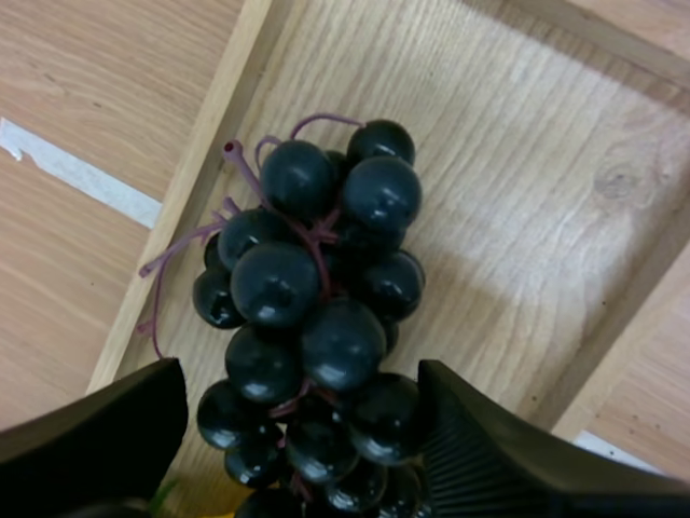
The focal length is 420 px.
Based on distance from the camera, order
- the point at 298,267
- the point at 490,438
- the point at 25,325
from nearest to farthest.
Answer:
the point at 490,438, the point at 298,267, the point at 25,325

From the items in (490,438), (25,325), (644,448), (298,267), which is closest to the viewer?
(490,438)

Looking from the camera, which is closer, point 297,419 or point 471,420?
point 471,420

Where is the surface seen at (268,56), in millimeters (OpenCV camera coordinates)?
(-27, -71, 142)

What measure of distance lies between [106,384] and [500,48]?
187 millimetres

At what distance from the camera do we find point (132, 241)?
0.573 feet

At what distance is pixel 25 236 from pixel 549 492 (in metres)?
0.216

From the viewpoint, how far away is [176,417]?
0.113 meters

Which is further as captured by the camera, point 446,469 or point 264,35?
point 264,35

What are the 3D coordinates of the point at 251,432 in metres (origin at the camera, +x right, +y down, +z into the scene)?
(-0.027, 0.047, 0.116)

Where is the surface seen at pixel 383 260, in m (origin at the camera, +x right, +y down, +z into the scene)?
(0.010, -0.001, 0.114)

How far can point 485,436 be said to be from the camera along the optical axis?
0.237ft

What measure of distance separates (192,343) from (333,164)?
100mm

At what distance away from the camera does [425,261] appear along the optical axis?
149mm

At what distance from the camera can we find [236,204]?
154 millimetres

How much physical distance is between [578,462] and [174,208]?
0.134m

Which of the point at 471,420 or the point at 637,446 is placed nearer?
the point at 471,420

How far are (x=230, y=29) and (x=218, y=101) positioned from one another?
0.123 ft

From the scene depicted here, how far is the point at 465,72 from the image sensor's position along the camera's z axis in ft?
0.444

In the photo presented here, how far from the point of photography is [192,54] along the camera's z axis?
0.513ft

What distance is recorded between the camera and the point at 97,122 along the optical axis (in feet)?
0.550

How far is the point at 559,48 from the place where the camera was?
0.426 feet

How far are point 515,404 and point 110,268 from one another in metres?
0.173
